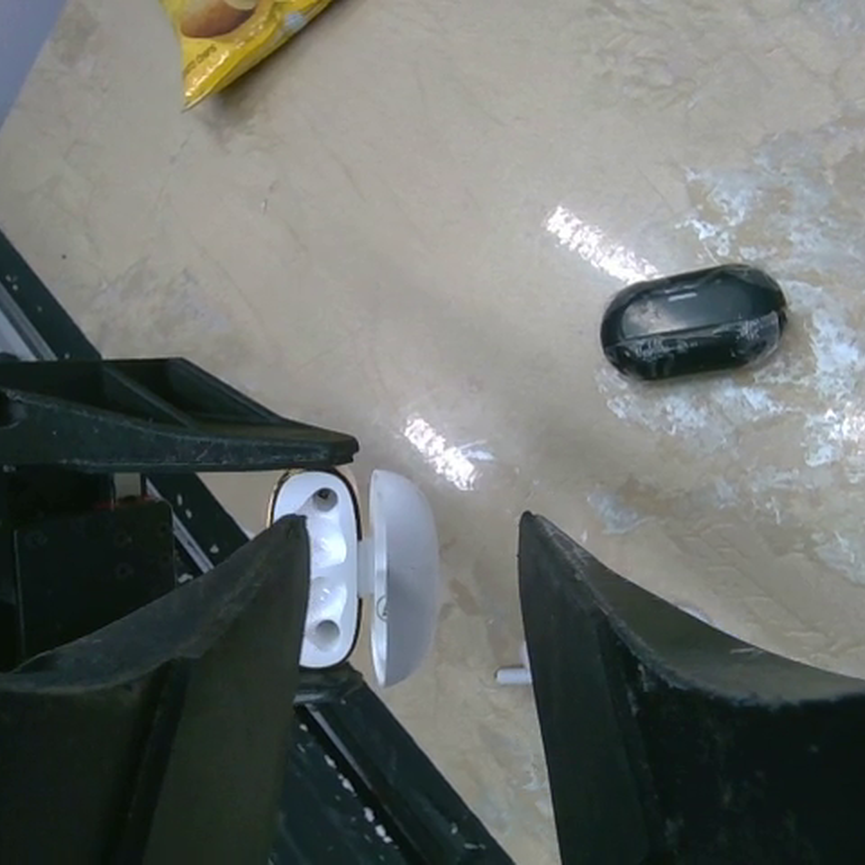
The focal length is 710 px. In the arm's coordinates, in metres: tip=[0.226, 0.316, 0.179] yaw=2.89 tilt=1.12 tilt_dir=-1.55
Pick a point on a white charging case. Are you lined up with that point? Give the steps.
White charging case: at (390, 566)
Going straight down, the gripper lands at: (612, 547)
Error right in the picture ≈ -0.013 m
Error up in the picture ≈ -0.007 m
Picture right, in the arm's axes = (cos(yaw), sin(yaw)) = (cos(2.89), sin(2.89)) = (-0.969, 0.249)
Picture up, in the arm's axes = (-sin(yaw), cos(yaw)) = (-0.249, -0.969)
Move = error right * picture right + error up * picture up = -0.013 * (-0.969, 0.249) + (-0.007) * (-0.249, -0.969) = (0.014, 0.004) m
Goal = tip + move = (0.226, 0.316) + (0.014, 0.004) = (0.240, 0.320) m
Distance to move = sqrt(0.014^2 + 0.004^2) = 0.015 m
Lined up (within 0.02 m)? 0.015 < 0.02, so yes
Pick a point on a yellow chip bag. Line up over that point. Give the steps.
Yellow chip bag: at (226, 35)
Going straight down, the gripper lands at: (612, 547)
Error right in the picture ≈ -0.193 m
Error up in the picture ≈ 0.288 m
Picture right, in the arm's axes = (cos(yaw), sin(yaw)) = (cos(2.89), sin(2.89)) = (-0.969, 0.249)
Picture up, in the arm's axes = (-sin(yaw), cos(yaw)) = (-0.249, -0.969)
Move = error right * picture right + error up * picture up = -0.193 * (-0.969, 0.249) + 0.288 * (-0.249, -0.969) = (0.115, -0.327) m
Goal = tip + move = (0.226, 0.316) + (0.115, -0.327) = (0.341, -0.011) m
Distance to move = sqrt(0.115^2 + (-0.327)^2) = 0.347 m
Lined up before moving (within 0.02 m)? 0.347 >= 0.02, so no
